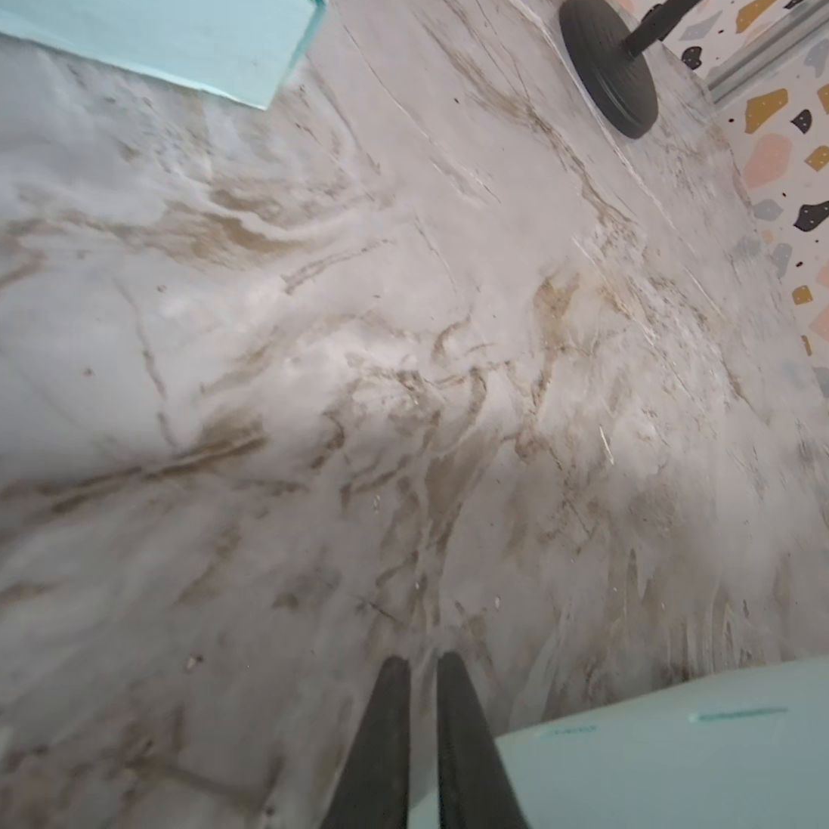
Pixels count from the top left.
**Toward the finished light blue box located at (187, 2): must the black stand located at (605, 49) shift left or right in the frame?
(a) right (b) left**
(b)

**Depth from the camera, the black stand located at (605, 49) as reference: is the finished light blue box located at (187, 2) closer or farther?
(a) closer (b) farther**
(a)

